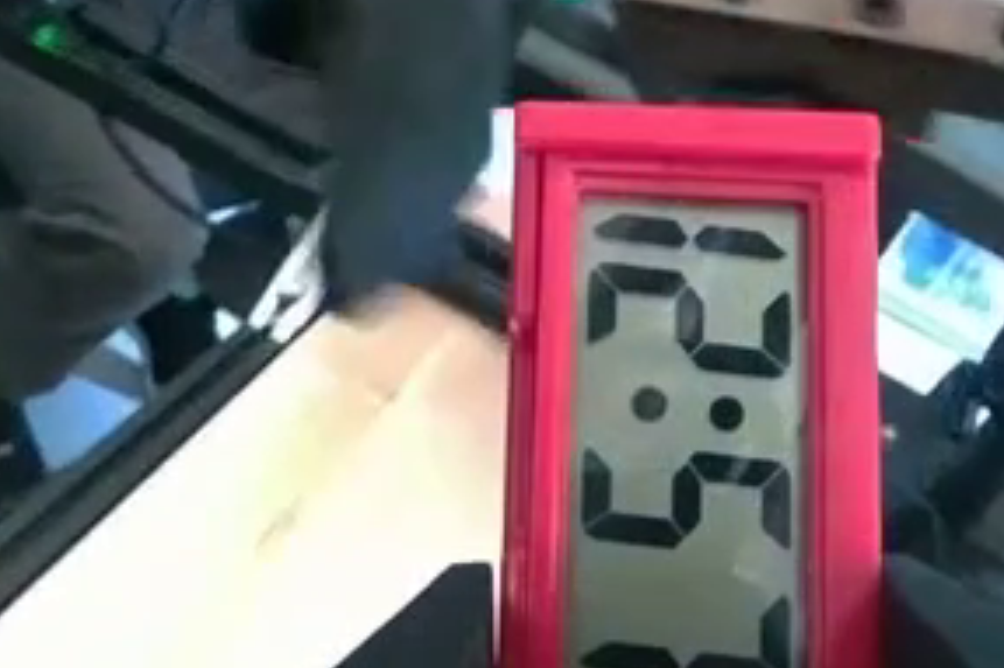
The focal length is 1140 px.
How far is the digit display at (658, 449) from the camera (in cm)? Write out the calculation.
Real size ≈ 2.1 cm
Edge pixels: (571, 449), (802, 449)
Size in pixels = 802 − 571 = 231 px
Distance from the camera = focal length × real size / size in pixels = 1140 × 2.1 / 231 = 10.4 cm
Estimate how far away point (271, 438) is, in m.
0.46
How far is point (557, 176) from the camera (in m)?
0.11
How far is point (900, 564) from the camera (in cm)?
10.2
